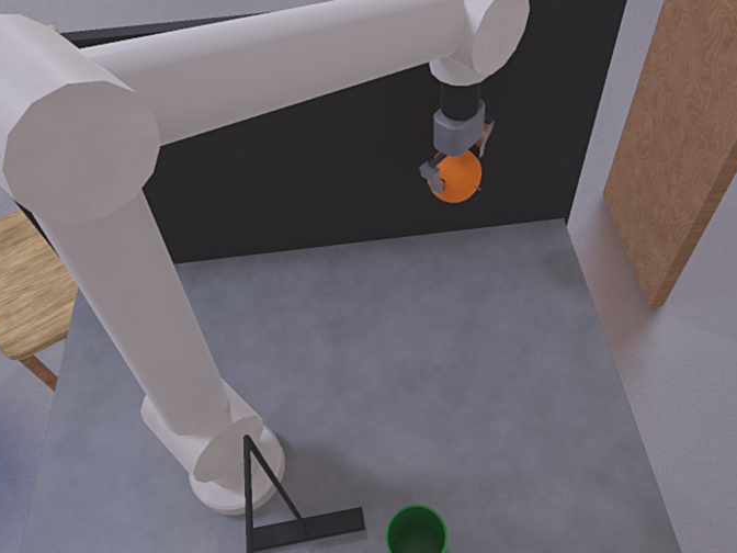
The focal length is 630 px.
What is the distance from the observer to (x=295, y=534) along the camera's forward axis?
2.878ft

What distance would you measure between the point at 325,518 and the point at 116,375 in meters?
0.432

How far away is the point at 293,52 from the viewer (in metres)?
0.523

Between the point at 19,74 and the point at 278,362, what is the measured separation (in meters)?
0.713

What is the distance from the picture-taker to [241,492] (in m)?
0.897

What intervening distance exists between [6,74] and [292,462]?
2.277ft

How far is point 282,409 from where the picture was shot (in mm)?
1002

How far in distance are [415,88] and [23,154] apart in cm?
62.1

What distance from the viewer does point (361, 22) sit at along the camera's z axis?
1.869 feet

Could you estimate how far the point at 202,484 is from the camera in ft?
2.982

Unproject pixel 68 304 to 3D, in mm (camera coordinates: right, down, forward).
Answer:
(-655, 61, 1429)

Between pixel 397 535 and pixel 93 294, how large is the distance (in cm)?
54.9

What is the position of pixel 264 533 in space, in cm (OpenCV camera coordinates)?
(-14.2, 35.6, 88.2)

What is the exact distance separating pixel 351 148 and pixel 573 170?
39.1cm

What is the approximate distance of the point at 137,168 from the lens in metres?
0.451

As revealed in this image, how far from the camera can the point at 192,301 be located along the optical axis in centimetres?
113.9

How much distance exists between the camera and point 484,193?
3.619 feet

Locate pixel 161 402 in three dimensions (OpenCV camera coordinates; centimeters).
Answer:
(-21.8, 13.3, 68.3)
